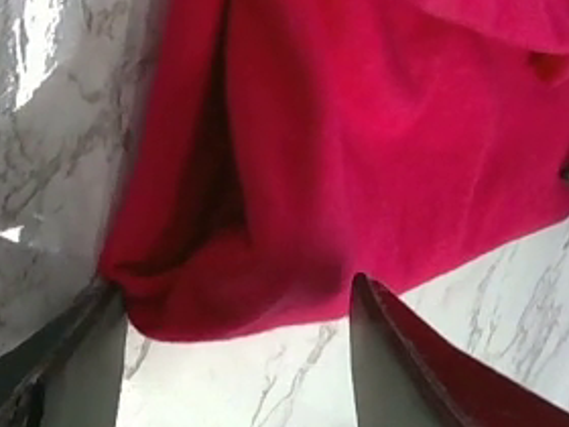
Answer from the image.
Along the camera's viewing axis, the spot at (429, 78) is 0.185 metres out.
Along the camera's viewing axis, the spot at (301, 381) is 0.228 metres out.
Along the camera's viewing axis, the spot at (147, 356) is 0.167 metres out.
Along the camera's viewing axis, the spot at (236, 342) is 0.193 metres out.
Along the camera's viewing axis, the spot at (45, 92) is 0.121 metres out.
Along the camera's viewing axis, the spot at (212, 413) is 0.196 metres out.
